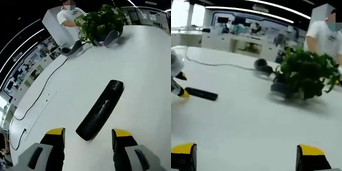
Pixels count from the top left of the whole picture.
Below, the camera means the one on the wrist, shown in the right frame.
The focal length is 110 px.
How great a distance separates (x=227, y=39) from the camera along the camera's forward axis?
2.502 m

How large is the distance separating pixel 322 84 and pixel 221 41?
2.554 metres

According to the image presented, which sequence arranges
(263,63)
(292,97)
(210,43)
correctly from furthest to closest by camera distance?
1. (210,43)
2. (263,63)
3. (292,97)

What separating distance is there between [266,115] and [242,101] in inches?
4.44

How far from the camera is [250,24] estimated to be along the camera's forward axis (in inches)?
185.37

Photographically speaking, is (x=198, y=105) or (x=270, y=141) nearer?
(x=270, y=141)

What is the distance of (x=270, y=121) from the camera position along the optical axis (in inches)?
15.65

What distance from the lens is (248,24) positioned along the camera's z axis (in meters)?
4.714

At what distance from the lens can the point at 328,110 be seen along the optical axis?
576 mm

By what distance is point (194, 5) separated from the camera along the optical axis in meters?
3.680

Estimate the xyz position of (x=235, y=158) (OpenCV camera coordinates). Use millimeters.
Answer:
(-50, 184, 238)

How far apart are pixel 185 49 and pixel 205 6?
16.443ft

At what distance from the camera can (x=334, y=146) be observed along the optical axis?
333mm

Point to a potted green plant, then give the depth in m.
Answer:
(305, 73), 0.511 m

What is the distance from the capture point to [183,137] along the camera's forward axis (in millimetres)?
240

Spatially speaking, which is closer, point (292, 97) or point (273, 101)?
point (273, 101)

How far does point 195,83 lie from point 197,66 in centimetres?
23.0

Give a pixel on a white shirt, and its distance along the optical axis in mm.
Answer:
(325, 32), 1020 mm

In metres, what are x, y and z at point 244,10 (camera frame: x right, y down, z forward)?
(-0.461, -3.496, 4.457)
